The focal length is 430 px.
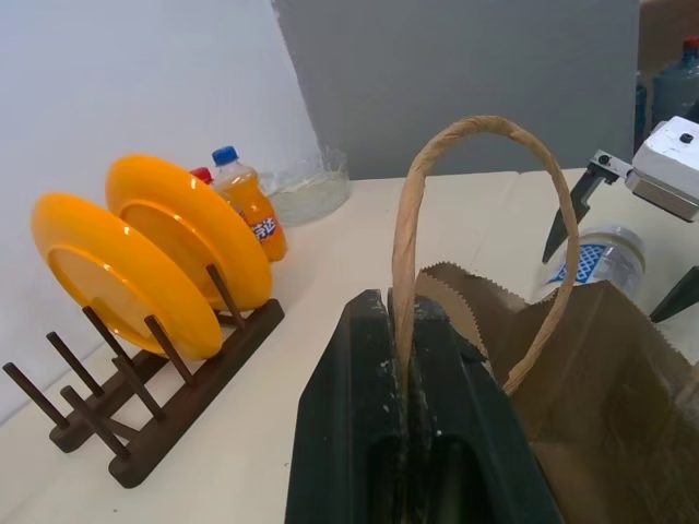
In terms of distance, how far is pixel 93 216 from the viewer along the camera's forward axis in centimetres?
29.0

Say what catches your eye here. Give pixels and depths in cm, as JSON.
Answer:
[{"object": "orange bottle", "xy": [251, 203], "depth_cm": 51.3}]

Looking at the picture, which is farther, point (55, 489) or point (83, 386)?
point (83, 386)

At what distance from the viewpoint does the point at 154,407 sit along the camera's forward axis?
34.0 centimetres

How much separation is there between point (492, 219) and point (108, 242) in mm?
388

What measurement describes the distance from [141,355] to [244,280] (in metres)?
0.148

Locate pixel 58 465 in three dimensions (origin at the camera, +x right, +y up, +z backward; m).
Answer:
(-0.248, -0.172, -0.363)

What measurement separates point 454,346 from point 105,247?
294 mm

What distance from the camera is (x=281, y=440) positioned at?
318 mm

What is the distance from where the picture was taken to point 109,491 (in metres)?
0.324

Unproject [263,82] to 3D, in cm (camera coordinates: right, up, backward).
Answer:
(-14.3, 30.5, -71.6)

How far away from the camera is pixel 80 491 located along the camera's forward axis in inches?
13.08

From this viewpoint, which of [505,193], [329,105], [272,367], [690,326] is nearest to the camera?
[690,326]

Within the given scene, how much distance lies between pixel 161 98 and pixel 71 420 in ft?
1.336

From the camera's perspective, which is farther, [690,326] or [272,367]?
[272,367]

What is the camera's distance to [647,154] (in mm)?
239

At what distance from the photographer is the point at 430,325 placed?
0.073 m

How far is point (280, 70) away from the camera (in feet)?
2.439
